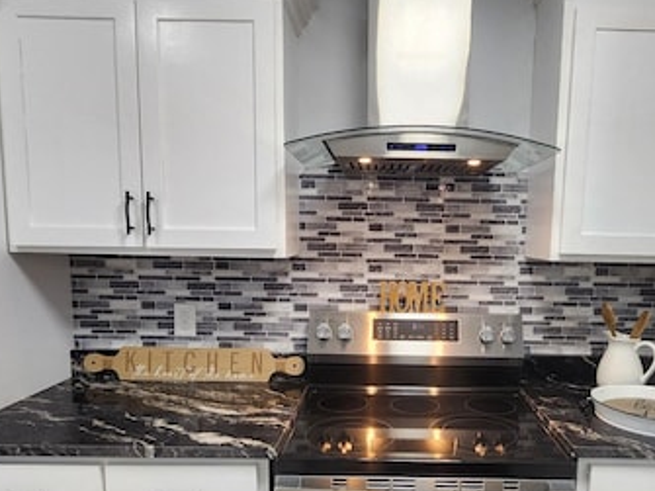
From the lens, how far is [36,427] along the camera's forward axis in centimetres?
148

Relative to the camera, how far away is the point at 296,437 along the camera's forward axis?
141 cm

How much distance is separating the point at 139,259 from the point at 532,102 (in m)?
1.49

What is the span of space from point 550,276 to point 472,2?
949 mm

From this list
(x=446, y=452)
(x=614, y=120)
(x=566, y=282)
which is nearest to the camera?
(x=446, y=452)

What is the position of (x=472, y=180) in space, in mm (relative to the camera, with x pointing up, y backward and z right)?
(220, -1899, 522)

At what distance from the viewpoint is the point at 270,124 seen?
5.47ft

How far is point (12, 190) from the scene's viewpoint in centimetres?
171

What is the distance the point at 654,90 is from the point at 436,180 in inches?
27.9

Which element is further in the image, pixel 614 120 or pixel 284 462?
pixel 614 120

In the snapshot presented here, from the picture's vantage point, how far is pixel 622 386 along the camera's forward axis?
1.58 metres

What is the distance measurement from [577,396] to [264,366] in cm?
108

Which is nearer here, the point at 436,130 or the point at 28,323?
the point at 436,130

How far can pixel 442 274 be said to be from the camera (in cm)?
191

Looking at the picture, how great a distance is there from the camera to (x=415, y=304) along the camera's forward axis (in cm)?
186

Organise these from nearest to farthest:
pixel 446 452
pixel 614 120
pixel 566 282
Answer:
pixel 446 452
pixel 614 120
pixel 566 282

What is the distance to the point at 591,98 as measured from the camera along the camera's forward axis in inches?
60.9

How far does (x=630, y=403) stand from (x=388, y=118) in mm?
1129

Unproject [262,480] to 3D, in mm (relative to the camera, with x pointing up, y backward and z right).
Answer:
(-604, -1338, -160)

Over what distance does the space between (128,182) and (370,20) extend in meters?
0.86

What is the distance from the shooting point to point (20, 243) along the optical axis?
67.3 inches

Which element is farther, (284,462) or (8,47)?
(8,47)

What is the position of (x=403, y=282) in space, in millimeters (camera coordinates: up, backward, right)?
(-142, -1911, 282)
